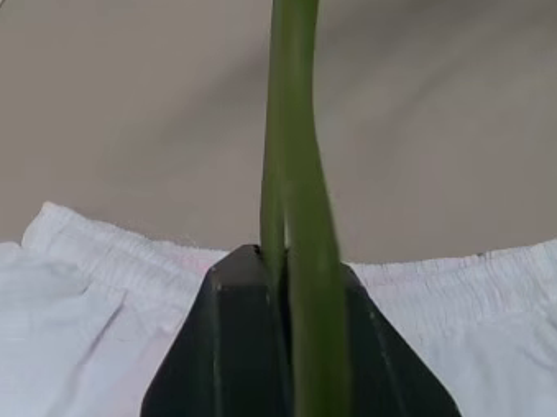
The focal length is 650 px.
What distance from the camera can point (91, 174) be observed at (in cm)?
33.6

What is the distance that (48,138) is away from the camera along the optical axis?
35.3 cm

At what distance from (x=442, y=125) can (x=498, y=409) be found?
17.4 centimetres

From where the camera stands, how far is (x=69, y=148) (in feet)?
1.145

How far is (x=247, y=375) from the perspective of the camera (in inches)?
2.59

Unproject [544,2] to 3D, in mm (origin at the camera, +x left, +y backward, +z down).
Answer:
(-181, -467, -142)

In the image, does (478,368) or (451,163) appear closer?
(478,368)

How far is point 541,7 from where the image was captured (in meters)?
0.462

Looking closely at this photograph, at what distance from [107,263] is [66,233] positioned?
2.7 centimetres

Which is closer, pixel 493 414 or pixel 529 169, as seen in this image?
pixel 493 414

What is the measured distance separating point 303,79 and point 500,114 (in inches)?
13.52

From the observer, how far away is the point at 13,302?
0.271 metres

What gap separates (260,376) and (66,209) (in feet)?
0.856

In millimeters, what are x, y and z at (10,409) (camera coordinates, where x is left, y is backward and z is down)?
(104, -239, 79)

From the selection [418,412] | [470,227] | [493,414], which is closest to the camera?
[418,412]

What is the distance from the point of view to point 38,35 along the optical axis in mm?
419

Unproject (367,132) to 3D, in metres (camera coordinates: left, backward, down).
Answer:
(-0.048, -0.368, -0.042)

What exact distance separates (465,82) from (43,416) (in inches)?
11.92

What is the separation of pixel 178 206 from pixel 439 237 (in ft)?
0.422

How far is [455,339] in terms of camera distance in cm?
27.6

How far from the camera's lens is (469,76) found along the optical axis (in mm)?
407

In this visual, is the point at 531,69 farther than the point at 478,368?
Yes

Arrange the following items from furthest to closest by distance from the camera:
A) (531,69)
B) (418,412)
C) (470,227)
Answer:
(531,69), (470,227), (418,412)
